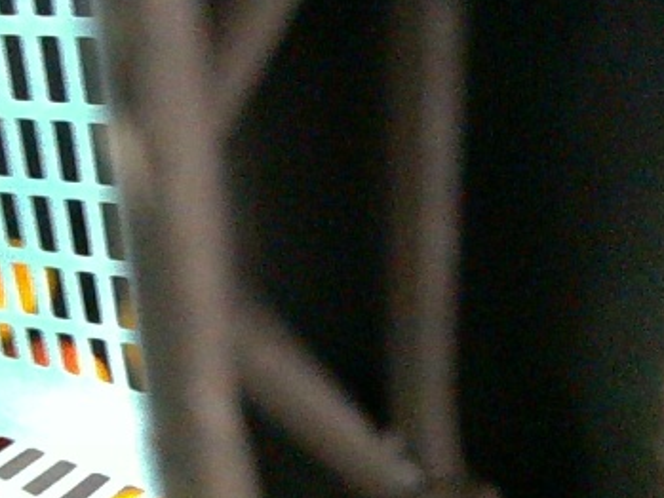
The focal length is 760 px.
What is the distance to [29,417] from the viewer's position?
0.976 feet

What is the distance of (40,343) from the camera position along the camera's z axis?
0.987 ft

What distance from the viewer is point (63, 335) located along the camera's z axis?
29.6 centimetres

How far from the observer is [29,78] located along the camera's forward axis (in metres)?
0.263

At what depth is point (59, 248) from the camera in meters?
0.284

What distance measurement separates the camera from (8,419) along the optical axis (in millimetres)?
298
